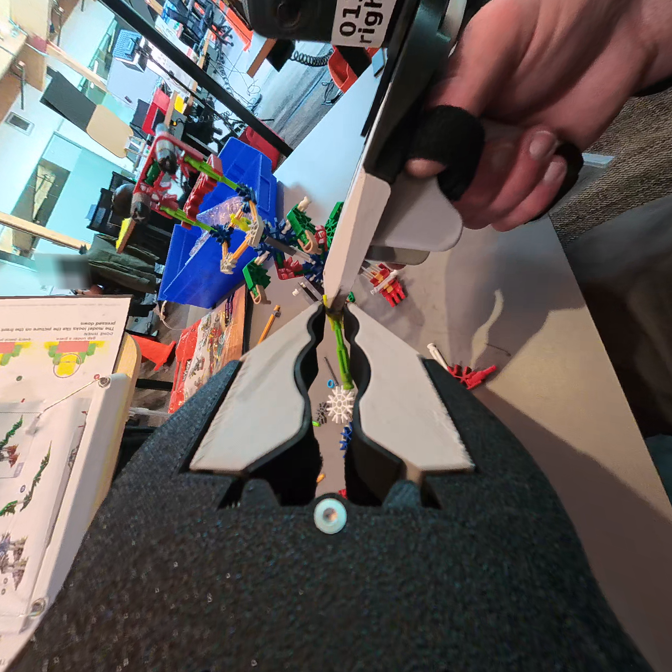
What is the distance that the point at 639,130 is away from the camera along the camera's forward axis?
2.507 feet

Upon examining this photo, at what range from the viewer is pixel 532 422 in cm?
17.9

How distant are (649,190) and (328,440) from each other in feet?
3.397

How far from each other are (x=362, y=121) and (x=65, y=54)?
23.488 ft

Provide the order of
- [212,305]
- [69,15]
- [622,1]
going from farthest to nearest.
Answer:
[69,15], [212,305], [622,1]

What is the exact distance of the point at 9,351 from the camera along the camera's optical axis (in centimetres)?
33.4

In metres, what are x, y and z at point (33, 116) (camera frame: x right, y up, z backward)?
(-5.079, 3.697, -4.738)

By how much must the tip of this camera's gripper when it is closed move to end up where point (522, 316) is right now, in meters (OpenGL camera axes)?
(0.131, -0.002, -0.048)

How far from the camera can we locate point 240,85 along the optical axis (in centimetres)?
363.1

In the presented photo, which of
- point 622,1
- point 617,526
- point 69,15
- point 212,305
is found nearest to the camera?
point 622,1

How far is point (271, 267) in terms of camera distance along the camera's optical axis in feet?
1.608

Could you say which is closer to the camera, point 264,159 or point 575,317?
point 575,317

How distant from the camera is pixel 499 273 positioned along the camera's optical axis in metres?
0.218

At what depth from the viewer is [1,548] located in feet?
0.840

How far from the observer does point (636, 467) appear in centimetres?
14.5

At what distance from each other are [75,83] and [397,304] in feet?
23.926

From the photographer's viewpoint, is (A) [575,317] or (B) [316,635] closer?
(B) [316,635]

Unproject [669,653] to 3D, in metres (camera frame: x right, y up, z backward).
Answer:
(0.147, -0.140, -0.124)

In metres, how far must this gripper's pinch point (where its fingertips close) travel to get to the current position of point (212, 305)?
0.568

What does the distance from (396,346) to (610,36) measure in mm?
172

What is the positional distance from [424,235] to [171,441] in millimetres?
132

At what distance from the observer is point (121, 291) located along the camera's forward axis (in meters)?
3.495

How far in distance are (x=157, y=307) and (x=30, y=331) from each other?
170.20 inches

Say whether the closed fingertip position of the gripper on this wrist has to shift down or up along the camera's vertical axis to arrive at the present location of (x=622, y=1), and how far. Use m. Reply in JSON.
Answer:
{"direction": "up", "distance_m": 0.125}

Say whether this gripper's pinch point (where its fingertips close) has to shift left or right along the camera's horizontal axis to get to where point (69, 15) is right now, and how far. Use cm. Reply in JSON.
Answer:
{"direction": "left", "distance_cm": 418.8}

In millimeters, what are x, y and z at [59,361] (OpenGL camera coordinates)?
(-326, -29, -332)

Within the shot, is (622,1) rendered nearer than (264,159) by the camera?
Yes
